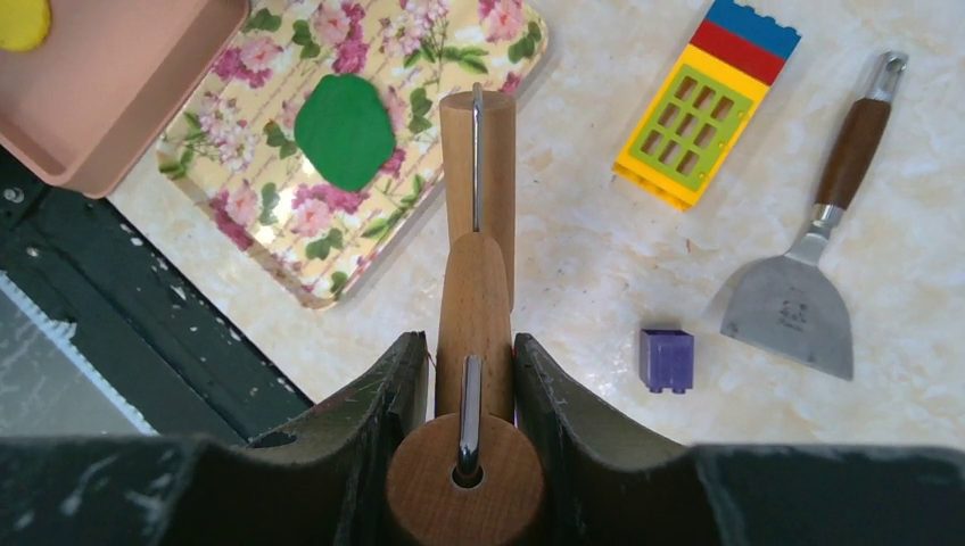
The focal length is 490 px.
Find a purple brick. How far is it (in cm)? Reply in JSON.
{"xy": [665, 344], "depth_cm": 34.7}
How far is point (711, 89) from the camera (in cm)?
33.9
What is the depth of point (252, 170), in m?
0.419
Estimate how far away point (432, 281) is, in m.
0.401
